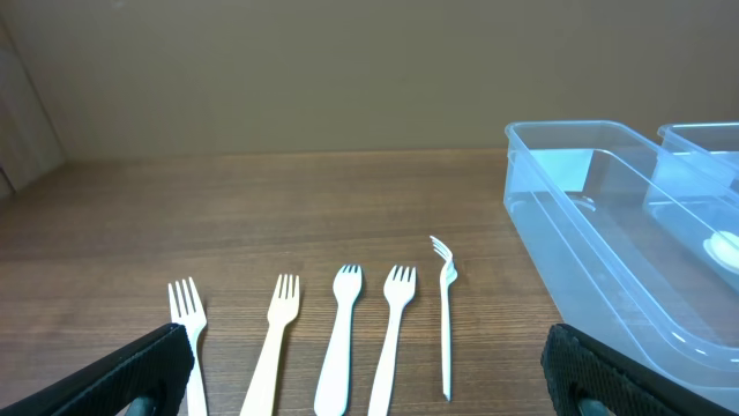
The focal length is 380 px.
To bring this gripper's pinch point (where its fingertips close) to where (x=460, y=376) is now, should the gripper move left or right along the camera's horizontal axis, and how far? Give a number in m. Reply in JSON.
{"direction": "right", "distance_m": 0.067}

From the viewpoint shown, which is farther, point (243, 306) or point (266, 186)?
point (266, 186)

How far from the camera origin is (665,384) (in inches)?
2.47

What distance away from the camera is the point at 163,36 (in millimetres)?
538

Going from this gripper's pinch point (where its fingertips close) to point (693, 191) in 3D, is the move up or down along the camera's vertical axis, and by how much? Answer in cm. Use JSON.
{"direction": "up", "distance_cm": 5.1}

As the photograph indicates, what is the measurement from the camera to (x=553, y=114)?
591 millimetres

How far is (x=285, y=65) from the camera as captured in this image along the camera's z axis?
0.557 meters

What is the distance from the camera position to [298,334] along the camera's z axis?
1.016ft

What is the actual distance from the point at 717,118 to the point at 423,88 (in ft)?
1.538

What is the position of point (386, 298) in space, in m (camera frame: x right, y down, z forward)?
(0.014, 0.079, 0.333)

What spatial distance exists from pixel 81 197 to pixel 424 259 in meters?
0.493

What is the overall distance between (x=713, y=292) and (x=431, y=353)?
10.38 inches

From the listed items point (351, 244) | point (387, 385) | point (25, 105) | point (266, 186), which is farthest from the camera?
point (25, 105)

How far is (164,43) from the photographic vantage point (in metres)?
0.543

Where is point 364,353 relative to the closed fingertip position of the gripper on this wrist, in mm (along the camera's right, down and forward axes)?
(-4, 79, 197)

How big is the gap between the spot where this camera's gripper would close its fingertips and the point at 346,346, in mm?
213

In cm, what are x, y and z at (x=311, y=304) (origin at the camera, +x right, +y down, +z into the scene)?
(-5.3, 8.6, 33.7)

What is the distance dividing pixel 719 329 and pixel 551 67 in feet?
1.305

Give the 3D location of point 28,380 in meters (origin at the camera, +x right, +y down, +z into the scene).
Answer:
(-0.258, 0.130, 0.281)

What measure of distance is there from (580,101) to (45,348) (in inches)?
27.98

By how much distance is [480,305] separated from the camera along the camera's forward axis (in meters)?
0.329

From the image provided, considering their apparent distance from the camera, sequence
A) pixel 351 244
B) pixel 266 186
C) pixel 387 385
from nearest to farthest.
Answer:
pixel 387 385
pixel 351 244
pixel 266 186

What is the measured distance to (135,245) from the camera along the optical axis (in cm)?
42.3

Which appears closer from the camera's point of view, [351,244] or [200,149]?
[351,244]

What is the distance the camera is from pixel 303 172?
1.859 ft

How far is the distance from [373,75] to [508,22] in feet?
0.663

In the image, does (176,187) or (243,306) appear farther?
(176,187)
